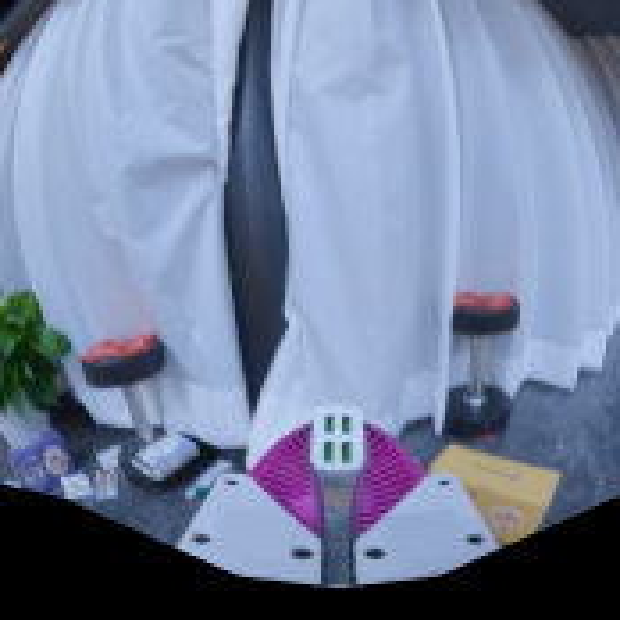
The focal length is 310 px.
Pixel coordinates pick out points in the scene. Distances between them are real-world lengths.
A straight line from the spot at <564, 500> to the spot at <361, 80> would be 0.69 meters long.
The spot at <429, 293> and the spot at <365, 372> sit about 0.18 meters from each other.
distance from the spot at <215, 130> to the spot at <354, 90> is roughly 0.21 meters
